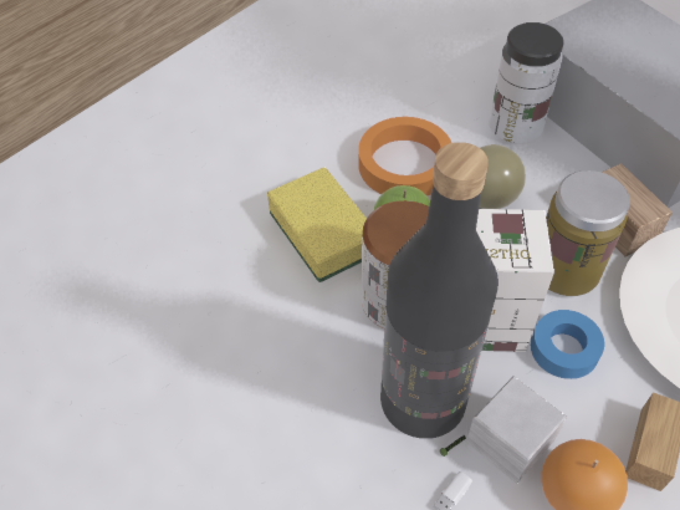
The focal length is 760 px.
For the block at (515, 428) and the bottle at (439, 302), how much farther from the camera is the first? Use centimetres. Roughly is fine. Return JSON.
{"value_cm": 11}
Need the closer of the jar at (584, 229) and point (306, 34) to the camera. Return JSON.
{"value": "jar at (584, 229)"}
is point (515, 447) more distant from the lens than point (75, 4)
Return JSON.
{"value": false}
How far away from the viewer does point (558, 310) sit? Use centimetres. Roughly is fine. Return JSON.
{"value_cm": 71}
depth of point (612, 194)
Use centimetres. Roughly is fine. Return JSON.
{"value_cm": 67}
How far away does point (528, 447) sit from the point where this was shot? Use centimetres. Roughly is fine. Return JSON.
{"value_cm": 60}
